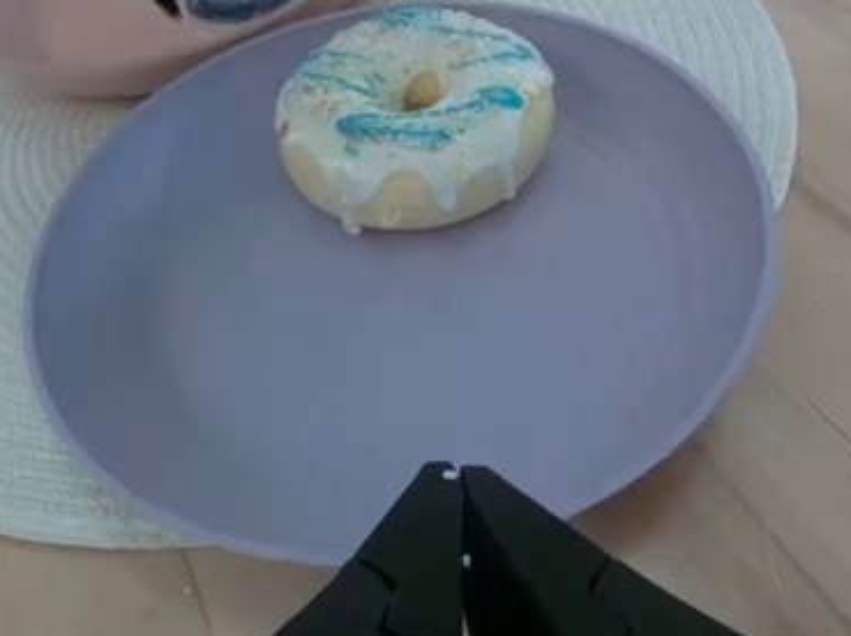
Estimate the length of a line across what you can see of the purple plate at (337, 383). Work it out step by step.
Physical size ≈ 19.0 cm
Edge pixels: (29, 349), (769, 203)
Apparent size = √((769 − 29)² + (349 − 203)²) = 754 px
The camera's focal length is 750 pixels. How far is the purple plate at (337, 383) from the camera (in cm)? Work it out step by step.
Depth = focal length × physical size / apparent size = 750 × 19.0 / 754 = 18.9 cm
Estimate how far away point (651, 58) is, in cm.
22.3
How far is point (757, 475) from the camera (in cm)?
17.2
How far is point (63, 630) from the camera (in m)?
0.173
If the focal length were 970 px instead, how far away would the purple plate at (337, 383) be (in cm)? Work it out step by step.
Depth = focal length × physical size / apparent size = 970 × 19.0 / 754 = 24.4 cm
